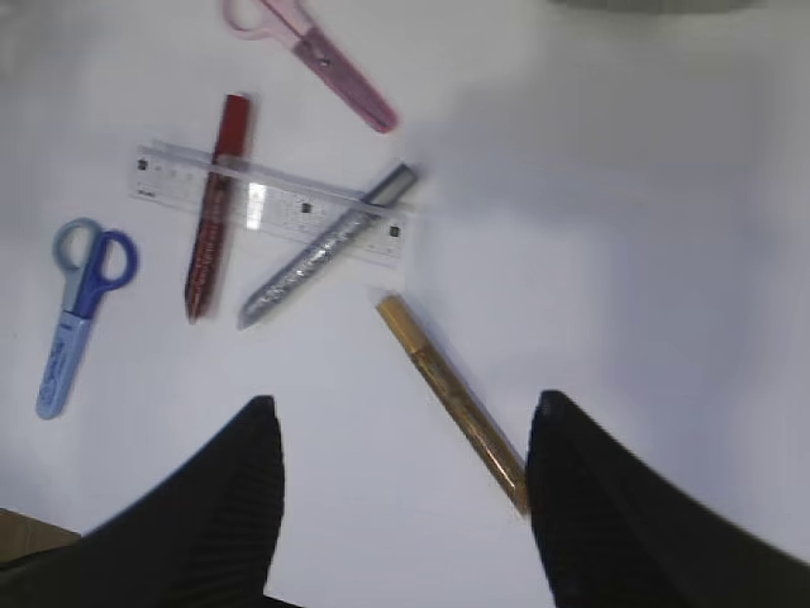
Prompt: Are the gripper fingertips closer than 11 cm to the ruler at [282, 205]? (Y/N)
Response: N

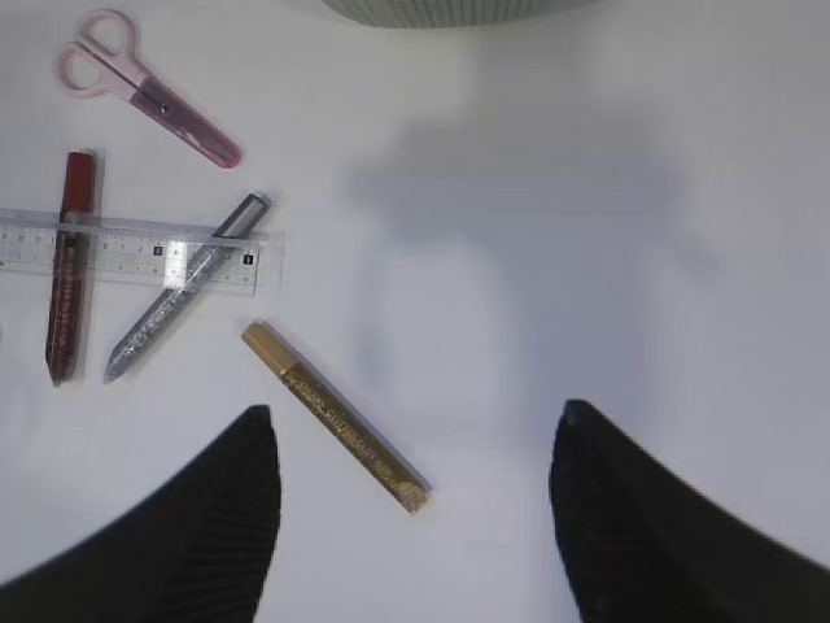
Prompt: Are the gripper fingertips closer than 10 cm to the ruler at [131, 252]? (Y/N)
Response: N

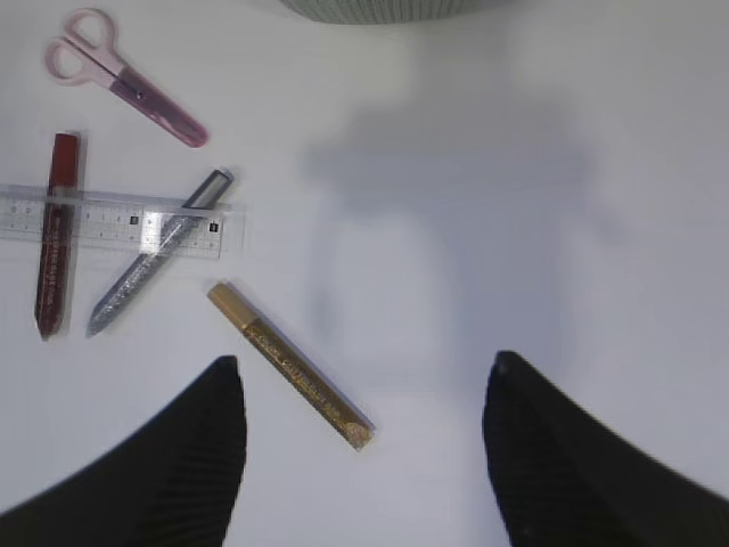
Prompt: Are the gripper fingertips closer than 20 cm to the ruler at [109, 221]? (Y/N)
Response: N

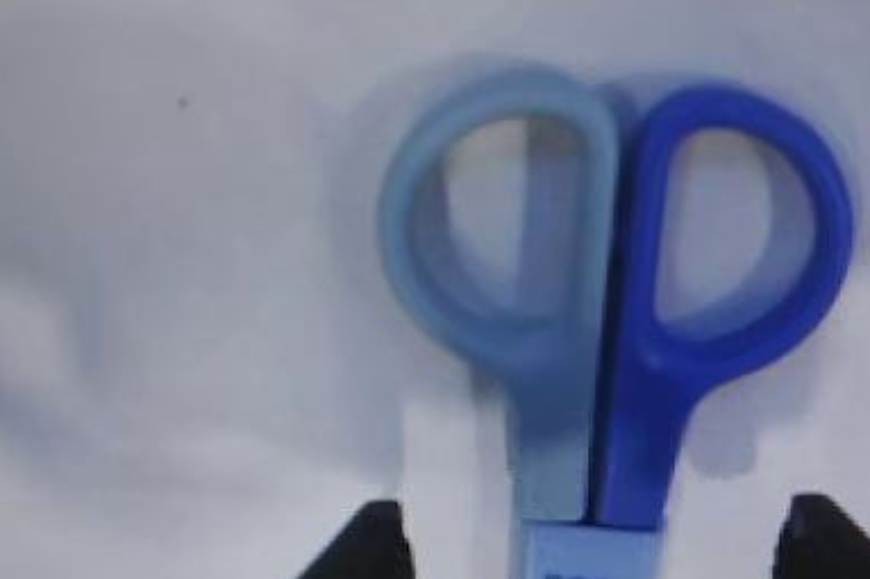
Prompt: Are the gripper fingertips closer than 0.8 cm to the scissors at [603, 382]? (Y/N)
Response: N

